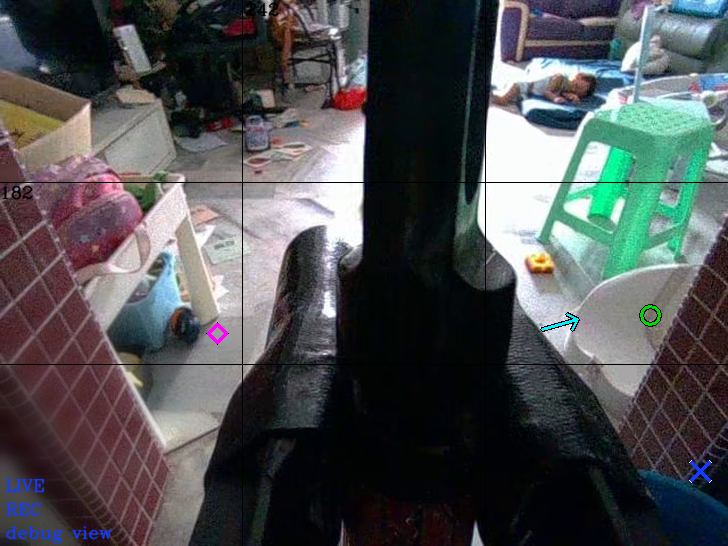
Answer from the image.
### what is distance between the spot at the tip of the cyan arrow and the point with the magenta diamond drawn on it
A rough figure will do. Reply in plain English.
approx 90 cm

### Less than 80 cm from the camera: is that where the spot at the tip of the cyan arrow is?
no

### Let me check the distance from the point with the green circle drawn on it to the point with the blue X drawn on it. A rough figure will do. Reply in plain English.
Approximately 46 cm.

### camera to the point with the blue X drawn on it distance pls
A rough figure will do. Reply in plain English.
That's 66 cm.

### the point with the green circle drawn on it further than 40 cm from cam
yes

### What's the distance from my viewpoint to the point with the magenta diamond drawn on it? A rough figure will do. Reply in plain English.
Roughly 120 cm from the viewpoint.

